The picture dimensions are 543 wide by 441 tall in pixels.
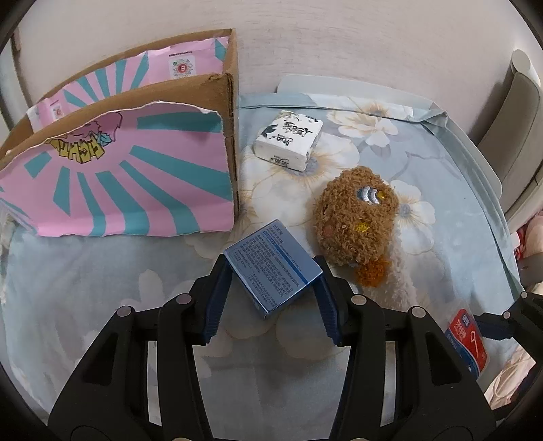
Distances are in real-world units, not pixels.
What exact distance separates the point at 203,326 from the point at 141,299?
0.315 feet

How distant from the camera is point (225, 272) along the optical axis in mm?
93

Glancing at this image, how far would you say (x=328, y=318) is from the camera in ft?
0.25

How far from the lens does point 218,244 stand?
146 mm

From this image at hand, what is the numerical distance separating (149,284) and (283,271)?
10.3 cm

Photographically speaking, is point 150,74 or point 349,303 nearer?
point 349,303

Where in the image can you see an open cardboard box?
[136, 170]

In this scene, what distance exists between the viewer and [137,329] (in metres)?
0.06

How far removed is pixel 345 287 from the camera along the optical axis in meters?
0.08

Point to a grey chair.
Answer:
(509, 136)

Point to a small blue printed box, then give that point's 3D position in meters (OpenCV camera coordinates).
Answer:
(272, 271), at (0.001, 0.023, 0.093)

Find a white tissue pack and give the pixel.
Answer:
(288, 139)

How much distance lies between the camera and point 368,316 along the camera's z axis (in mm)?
62

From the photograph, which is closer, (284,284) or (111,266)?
(284,284)

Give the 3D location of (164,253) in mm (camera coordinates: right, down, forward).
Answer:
(-78, 25, 142)

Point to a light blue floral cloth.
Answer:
(441, 237)

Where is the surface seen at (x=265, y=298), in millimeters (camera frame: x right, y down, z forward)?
(-2, 34, 88)

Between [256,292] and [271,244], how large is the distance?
2.4 cm

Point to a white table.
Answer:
(339, 85)

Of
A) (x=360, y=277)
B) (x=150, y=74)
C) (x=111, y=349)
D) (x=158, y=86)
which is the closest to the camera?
(x=111, y=349)

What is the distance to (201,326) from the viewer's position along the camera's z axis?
61 millimetres

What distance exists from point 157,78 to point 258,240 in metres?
0.24

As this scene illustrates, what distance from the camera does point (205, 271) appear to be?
0.450 feet
